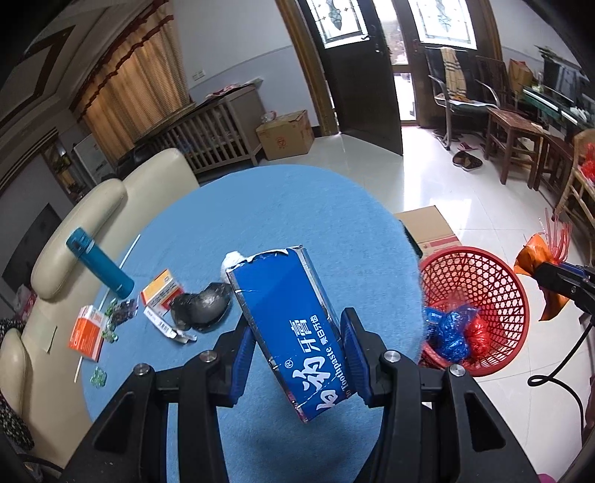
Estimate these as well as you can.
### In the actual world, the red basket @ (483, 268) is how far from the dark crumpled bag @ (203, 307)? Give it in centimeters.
50.3 centimeters

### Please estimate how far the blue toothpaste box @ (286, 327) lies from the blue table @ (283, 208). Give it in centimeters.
41.5 centimeters

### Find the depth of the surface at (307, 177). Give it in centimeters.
55.8 centimeters

